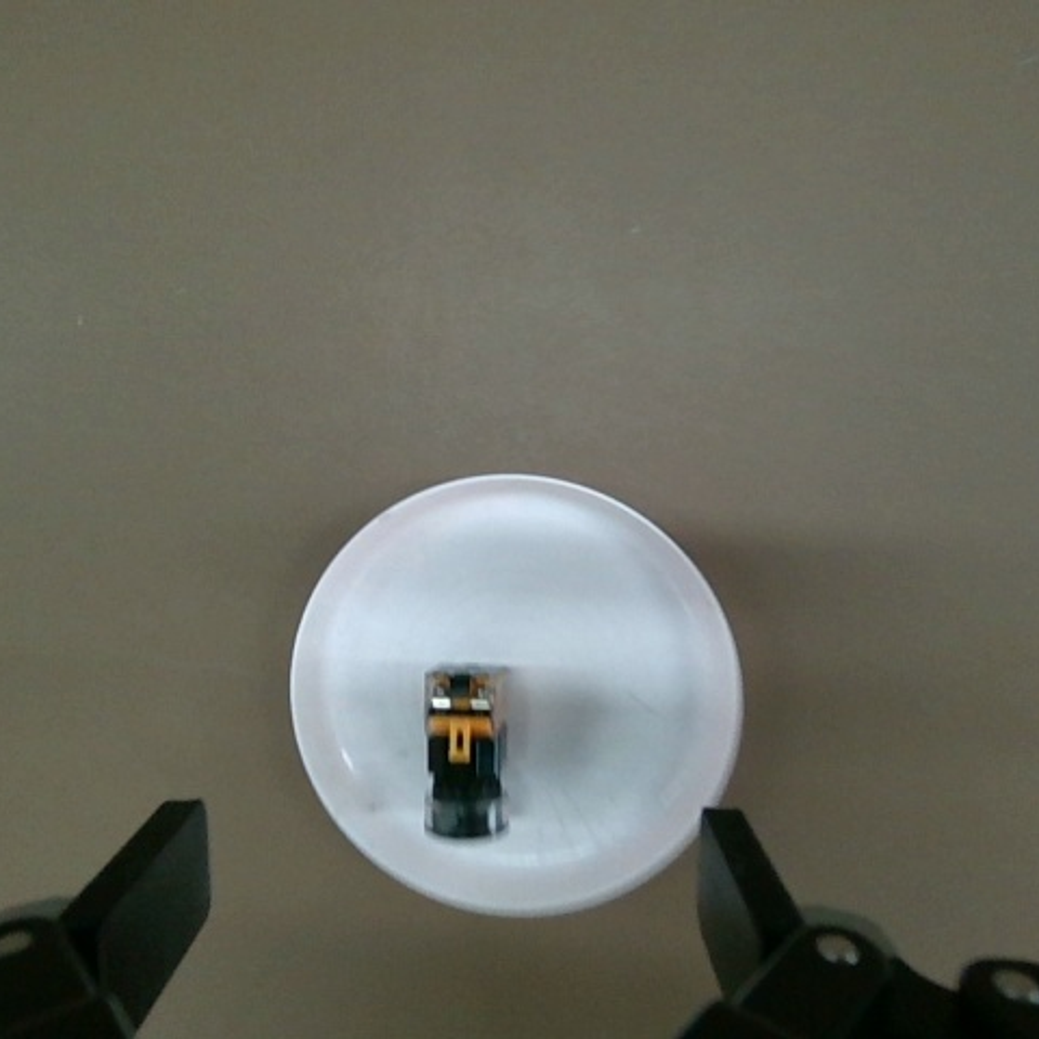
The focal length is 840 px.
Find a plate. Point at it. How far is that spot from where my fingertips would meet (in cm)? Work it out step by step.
Where the fingertips would meet: at (461, 828), depth ~ 16.4 cm
Plate: at (537, 579), depth ~ 35.2 cm
Forward = object depth - fingertip depth = 35.2 - 16.4 = 18.8 cm
Right of the fingertips ~ 2.0 cm
Down from the fingertips ~ -3.6 cm
Total distance = sqrt(forward**2 + right**2 + down**2) = sqrt(18.8**2 + 2.0**2 + (-3.6)**2) = 19.2 cm
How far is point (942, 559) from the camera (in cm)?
34.3
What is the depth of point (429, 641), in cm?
36.0
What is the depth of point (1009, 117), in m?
0.322
